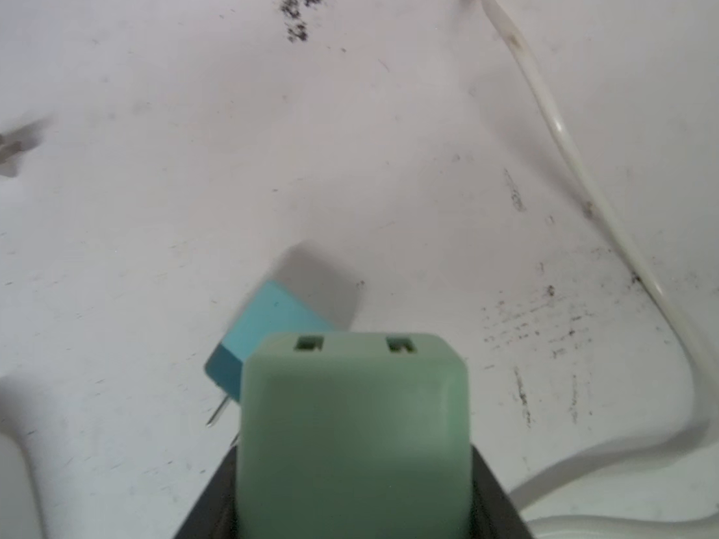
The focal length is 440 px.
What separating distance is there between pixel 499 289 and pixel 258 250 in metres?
0.115

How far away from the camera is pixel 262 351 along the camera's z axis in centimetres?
8.0

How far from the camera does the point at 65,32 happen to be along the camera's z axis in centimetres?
25.3

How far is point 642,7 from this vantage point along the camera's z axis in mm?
215

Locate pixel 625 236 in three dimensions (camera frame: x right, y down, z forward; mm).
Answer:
(118, -15, 196)

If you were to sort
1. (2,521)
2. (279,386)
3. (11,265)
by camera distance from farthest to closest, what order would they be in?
(11,265) → (2,521) → (279,386)

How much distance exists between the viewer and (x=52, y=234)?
229 millimetres

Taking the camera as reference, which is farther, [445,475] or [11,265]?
[11,265]

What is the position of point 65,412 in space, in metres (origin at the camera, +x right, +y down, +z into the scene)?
(-0.138, 0.061, 0.212)

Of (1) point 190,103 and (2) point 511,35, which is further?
(1) point 190,103

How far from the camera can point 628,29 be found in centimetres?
21.4

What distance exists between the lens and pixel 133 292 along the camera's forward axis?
0.219 meters

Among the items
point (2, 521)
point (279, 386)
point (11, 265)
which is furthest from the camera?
point (11, 265)

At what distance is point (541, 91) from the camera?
0.203 meters

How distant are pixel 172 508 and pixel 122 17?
253 mm

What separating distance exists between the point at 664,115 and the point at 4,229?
344 millimetres

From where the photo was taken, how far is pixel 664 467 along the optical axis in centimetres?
18.3

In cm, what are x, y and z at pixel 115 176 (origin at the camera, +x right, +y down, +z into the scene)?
(-13.3, -4.8, 23.2)

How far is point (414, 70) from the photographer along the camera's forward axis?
8.79 inches

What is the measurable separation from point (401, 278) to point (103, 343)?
147 millimetres

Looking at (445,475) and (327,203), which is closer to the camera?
(445,475)

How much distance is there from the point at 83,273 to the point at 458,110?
20.7 centimetres

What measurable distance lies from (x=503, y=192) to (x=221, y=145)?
0.482ft
